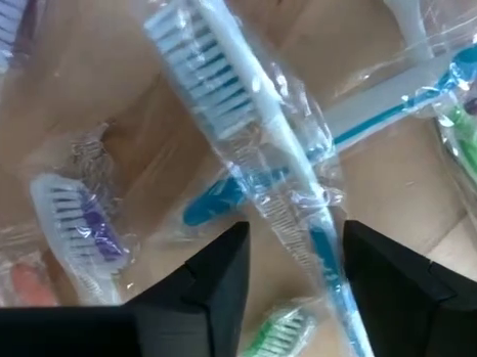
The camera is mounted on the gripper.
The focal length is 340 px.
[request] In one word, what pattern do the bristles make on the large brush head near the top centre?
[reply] Striped
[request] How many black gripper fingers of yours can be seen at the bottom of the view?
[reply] Two fingers
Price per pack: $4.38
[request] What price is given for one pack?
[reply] The price given is $4.38 per pack.
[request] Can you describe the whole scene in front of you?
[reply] Several toothbrushes in clear plastic wrappers are scattered over a tan surface. Their colours include white, blue, purple and green. My black gripper fingers reach in from the bottom, on either side of one of the brushes.
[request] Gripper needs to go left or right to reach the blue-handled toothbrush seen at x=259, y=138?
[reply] left
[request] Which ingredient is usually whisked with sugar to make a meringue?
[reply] Egg whites
